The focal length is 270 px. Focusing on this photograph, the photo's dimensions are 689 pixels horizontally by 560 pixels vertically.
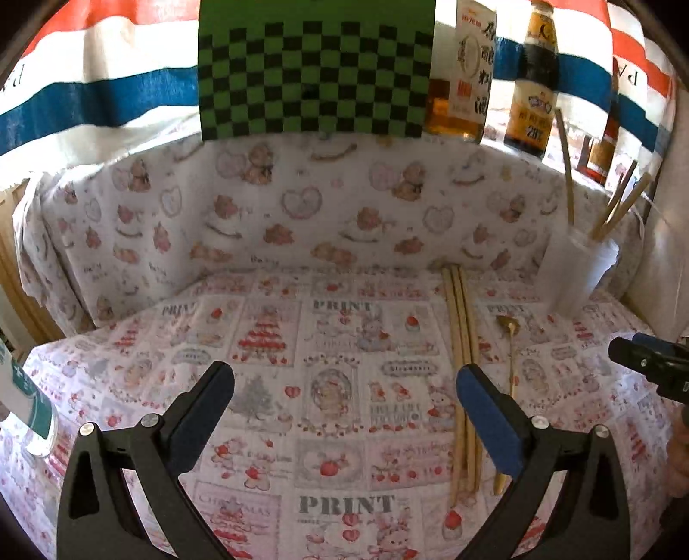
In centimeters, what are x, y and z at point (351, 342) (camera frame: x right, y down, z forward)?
(0.6, 4.3, 20.7)

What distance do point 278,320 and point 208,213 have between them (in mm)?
121

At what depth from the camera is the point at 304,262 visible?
0.889 feet

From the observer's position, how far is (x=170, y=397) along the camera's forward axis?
0.503 ft

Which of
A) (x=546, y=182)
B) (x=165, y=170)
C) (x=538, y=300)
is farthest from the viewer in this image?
(x=538, y=300)

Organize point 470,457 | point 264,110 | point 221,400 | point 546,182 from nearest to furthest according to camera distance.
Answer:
point 221,400 < point 470,457 < point 264,110 < point 546,182

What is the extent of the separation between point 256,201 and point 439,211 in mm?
172

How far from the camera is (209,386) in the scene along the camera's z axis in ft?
0.275

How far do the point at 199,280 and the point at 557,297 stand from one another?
413mm

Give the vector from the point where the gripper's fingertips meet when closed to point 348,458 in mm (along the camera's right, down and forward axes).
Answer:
(4, 67, 4)

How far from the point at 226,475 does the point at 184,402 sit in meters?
0.088

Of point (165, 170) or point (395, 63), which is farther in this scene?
point (165, 170)

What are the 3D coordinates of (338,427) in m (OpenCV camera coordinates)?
(-0.003, 0.088, 0.151)

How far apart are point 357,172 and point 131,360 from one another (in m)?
0.271

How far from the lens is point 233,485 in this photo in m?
0.113

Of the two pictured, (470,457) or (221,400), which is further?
(470,457)

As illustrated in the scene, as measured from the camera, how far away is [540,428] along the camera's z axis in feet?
0.183

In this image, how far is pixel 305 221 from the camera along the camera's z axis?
0.234m

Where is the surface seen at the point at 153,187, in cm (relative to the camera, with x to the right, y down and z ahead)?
(-18.5, -9.8, 19.7)

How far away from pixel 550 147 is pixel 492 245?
0.823 ft

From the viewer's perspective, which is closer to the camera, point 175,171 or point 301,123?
point 301,123

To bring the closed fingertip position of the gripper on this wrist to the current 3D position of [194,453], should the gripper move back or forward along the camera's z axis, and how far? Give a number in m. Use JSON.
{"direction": "back", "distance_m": 0.066}

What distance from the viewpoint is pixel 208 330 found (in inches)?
8.08

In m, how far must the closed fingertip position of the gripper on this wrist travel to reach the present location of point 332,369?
0.061

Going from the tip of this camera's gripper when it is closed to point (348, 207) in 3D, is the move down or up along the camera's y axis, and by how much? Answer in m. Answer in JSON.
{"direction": "up", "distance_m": 0.106}

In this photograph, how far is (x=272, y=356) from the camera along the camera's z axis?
19.2 centimetres

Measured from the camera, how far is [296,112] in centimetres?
16.0
